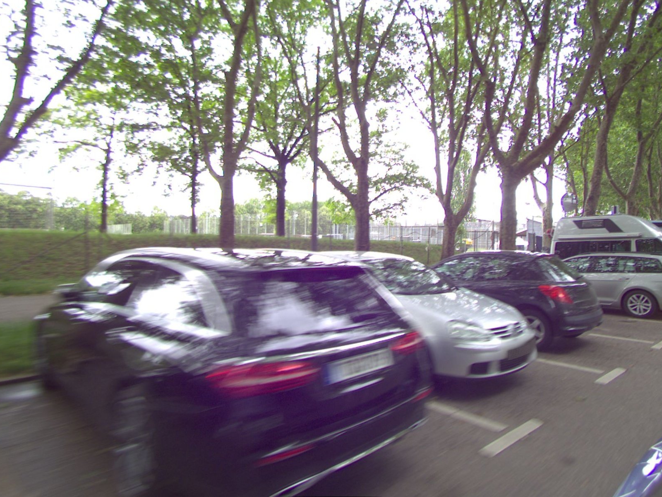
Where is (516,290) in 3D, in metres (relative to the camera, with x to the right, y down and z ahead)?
(2.87, 0.63, 6.31)

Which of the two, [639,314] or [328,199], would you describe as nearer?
[639,314]

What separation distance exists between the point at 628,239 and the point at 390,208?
2198cm

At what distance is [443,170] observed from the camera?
24383mm

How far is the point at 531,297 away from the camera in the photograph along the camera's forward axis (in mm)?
6186

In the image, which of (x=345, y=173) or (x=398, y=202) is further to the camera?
(x=345, y=173)

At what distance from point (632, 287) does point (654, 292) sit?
0.41m

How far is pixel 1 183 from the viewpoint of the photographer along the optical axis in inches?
667

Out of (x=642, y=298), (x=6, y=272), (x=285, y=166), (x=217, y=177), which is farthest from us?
(x=285, y=166)

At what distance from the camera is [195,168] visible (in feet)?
73.2

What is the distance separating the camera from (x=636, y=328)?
7619mm

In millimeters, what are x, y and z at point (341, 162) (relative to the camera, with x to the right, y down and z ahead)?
(906, -7496, 36944)

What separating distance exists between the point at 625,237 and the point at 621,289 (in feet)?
17.6

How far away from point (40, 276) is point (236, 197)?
261 inches

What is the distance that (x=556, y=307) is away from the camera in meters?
5.91

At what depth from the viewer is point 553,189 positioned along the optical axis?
31976 mm

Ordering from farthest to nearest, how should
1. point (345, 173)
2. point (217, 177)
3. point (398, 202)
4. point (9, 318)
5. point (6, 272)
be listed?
point (345, 173) > point (398, 202) > point (217, 177) > point (6, 272) > point (9, 318)

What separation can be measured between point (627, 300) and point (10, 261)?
57.3 feet

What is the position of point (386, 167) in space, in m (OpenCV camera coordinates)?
(4.67, -6.58, 34.54)

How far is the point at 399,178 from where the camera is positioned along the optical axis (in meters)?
31.9

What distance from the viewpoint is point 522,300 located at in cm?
627

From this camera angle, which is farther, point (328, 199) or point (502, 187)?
point (328, 199)

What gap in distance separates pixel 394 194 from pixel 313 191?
73.6ft
